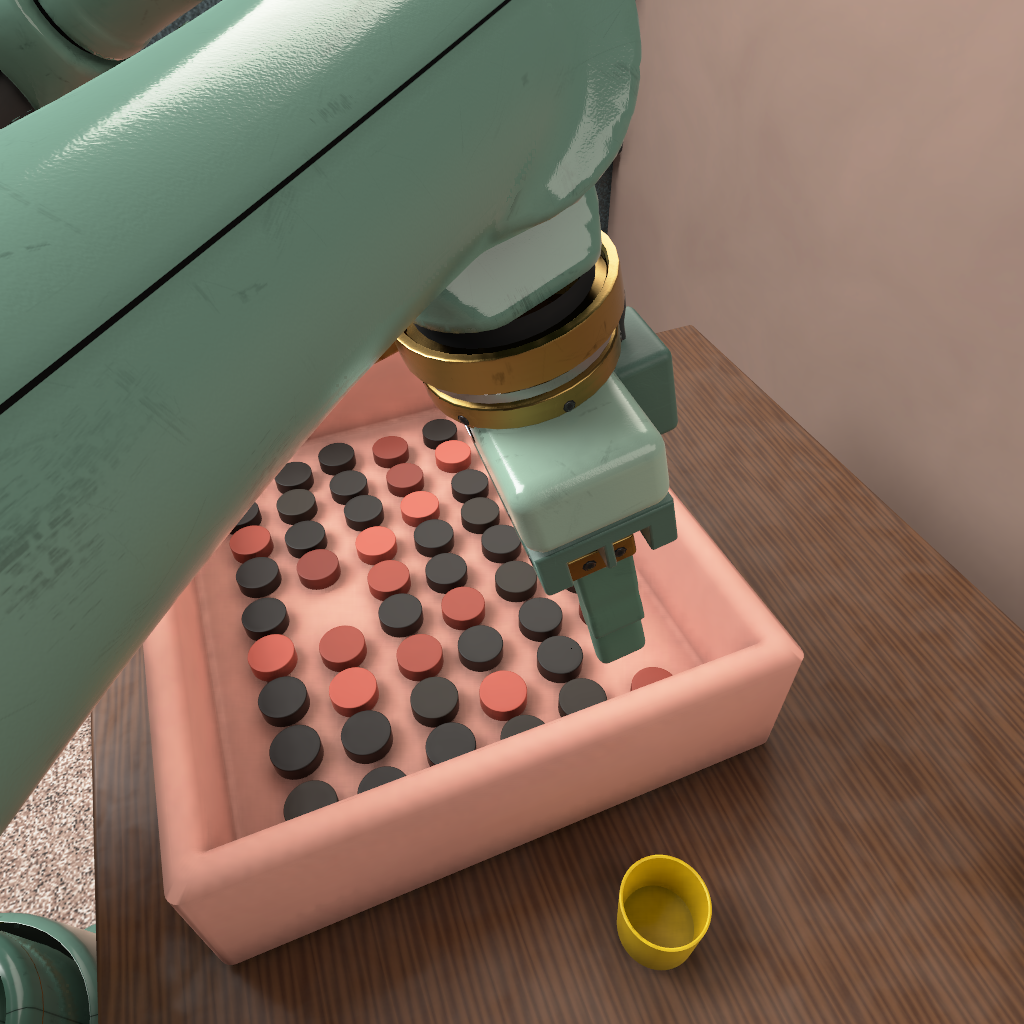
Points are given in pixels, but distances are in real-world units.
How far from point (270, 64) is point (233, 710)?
0.723 meters

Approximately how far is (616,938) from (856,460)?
3.934ft

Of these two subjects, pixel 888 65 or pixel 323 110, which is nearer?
pixel 323 110

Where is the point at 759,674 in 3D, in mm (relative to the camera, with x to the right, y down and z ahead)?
(204, 134, 640)

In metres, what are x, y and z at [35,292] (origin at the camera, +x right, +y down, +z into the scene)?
(-0.052, -0.024, 0.084)

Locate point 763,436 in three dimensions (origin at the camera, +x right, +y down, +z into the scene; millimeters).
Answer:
(351, -105, 1082)

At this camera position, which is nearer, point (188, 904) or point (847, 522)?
point (188, 904)

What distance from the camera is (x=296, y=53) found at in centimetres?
11.8

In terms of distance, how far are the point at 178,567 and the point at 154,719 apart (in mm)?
586

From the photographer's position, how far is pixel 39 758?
0.086 meters

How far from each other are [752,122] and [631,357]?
1582mm

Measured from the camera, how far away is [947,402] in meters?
1.315

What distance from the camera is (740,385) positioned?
116.8cm

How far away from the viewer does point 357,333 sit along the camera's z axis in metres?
0.123

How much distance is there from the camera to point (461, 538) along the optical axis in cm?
90.8

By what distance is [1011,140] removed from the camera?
3.579 ft

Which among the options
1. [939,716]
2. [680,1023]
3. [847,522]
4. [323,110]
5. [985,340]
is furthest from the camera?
[985,340]

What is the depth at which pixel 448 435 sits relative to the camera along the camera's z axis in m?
1.016

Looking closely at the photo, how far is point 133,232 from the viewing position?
9.3 cm

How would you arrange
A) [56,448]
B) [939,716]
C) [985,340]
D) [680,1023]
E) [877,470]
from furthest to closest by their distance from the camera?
[877,470] > [985,340] > [939,716] > [680,1023] > [56,448]

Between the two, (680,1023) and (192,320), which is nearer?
(192,320)

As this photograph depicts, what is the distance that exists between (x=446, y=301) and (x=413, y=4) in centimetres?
7.1

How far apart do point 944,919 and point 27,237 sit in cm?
77.9
